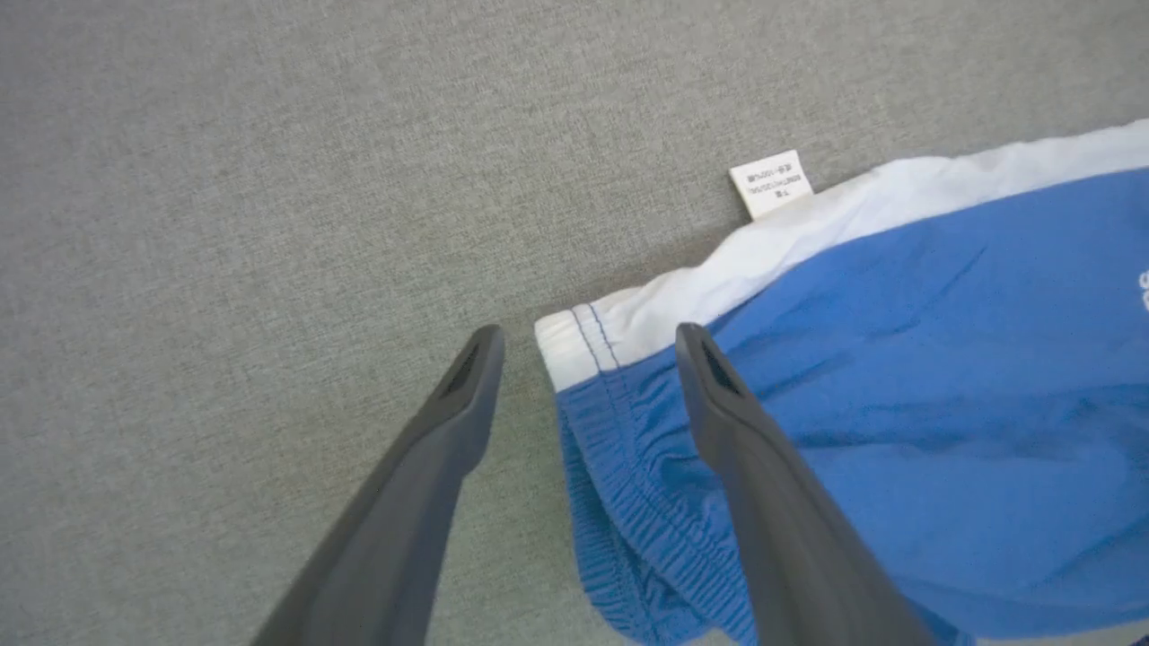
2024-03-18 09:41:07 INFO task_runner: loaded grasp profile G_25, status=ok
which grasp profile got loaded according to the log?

The log shows grasp profile G_25 was loaded.

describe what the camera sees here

Two dark gripper fingers are over a crumpled blue cloth item with a white edge band and a small tag, lying on a grey woven surface.

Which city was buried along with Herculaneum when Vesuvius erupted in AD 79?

Pompeii was buried in that eruption.

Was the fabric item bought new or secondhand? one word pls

Unknown

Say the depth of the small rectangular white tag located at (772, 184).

About 14.8 cm from the camera.

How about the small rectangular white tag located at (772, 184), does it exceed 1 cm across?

Yes

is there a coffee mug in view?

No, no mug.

